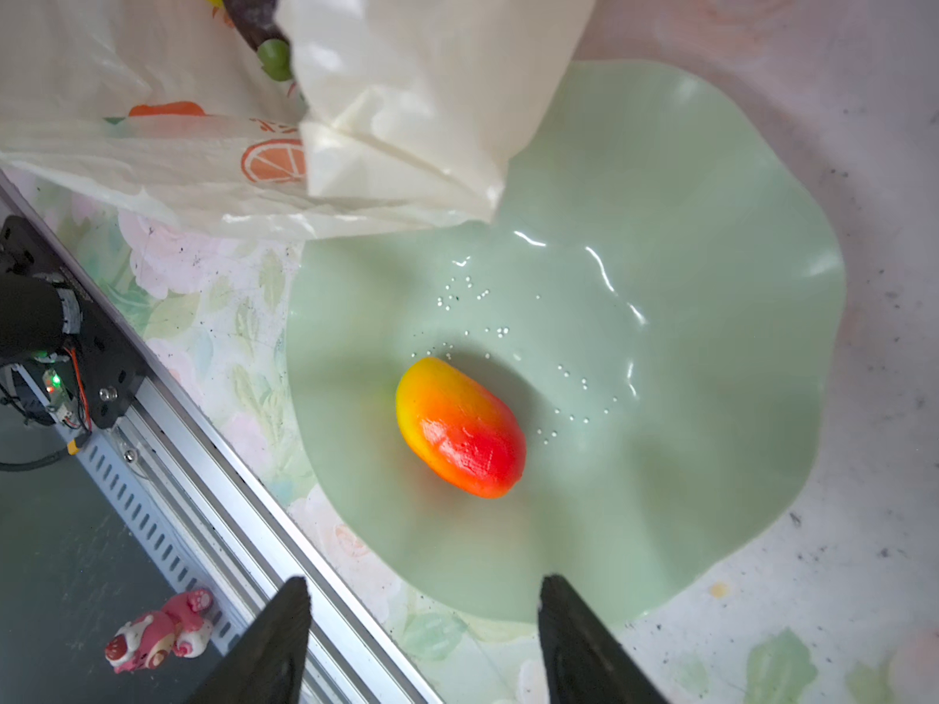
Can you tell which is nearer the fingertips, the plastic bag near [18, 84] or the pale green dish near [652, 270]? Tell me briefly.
It's the pale green dish.
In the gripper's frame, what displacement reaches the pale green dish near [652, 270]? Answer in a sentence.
It's 10.9 cm to the right, 4.5 cm up and 12.1 cm forward.
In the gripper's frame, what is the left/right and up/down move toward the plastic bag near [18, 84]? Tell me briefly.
Move 17.8 cm to the left and 11.7 cm up.
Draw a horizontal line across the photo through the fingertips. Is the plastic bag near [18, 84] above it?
Yes.
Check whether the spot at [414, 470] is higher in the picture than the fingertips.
Yes.
